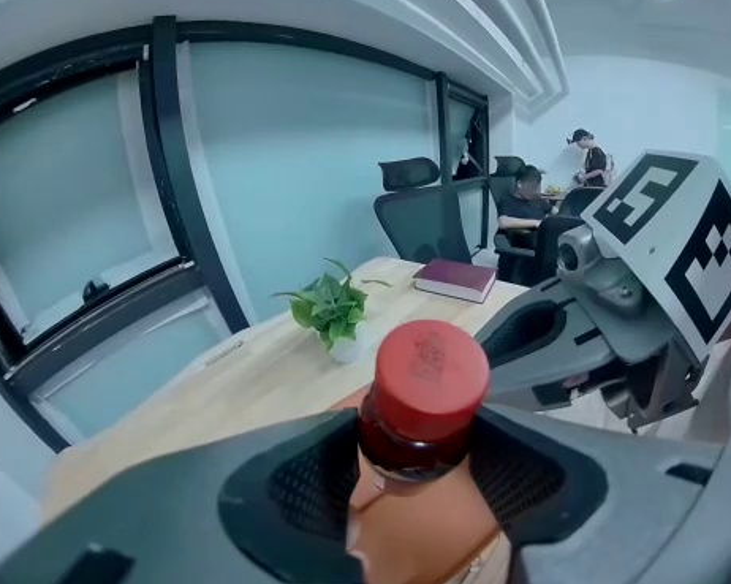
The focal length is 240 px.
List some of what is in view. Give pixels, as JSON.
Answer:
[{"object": "red cap", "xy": [426, 372]}]

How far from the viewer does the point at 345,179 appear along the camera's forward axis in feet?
3.96

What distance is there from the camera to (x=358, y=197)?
50.80 inches

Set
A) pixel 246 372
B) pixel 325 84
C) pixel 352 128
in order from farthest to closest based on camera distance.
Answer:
pixel 352 128 → pixel 325 84 → pixel 246 372

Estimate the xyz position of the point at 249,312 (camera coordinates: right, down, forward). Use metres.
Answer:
(-0.512, 0.089, 1.028)

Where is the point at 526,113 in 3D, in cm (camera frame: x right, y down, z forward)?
(184.2, -220.4, 206.6)

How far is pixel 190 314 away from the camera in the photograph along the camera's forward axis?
2.799ft

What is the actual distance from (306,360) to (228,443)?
48.8 cm

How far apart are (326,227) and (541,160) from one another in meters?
3.05

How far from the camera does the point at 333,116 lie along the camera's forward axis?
104.3 cm

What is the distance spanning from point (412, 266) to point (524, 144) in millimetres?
2696

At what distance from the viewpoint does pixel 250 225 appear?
95.8 centimetres

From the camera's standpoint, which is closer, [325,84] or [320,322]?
[320,322]

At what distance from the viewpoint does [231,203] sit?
2.894ft

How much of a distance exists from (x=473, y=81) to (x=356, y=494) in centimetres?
245.6

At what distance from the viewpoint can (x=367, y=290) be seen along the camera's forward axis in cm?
78.1

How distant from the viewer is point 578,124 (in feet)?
6.10

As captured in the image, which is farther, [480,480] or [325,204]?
[325,204]
